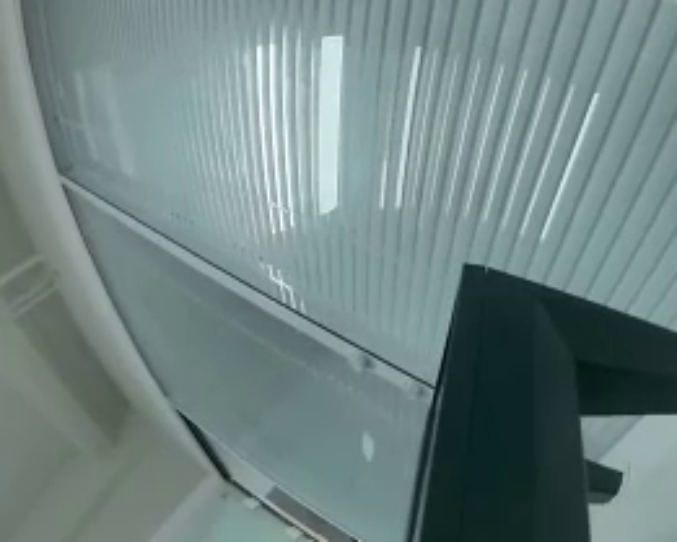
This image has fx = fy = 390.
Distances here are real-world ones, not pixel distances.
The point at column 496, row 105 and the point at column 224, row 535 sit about 2.70 meters from each other.
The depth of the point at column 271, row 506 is 2.22 meters.
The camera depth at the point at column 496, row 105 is 0.33 meters.
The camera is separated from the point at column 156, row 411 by 2.24 meters.
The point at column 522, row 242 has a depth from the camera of 0.37 meters.
